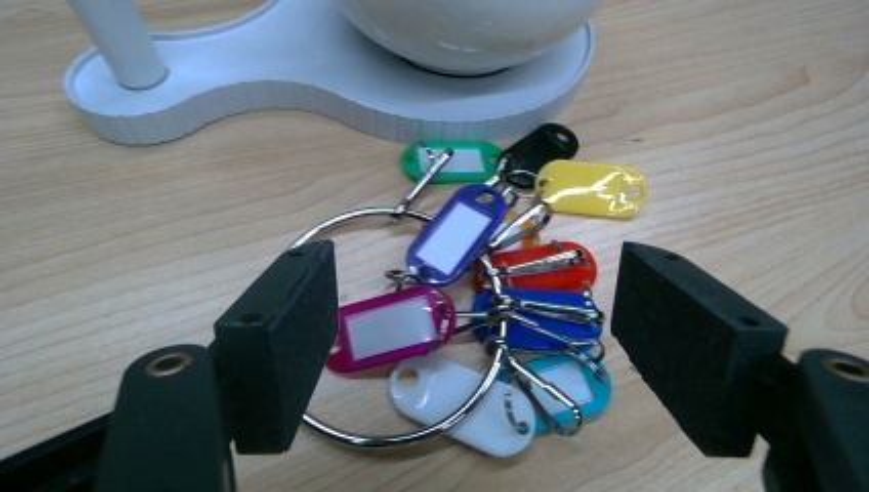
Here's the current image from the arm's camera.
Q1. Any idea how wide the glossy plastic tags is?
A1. 20 mm

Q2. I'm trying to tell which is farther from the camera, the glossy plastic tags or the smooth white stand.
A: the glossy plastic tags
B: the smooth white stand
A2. B: the smooth white stand

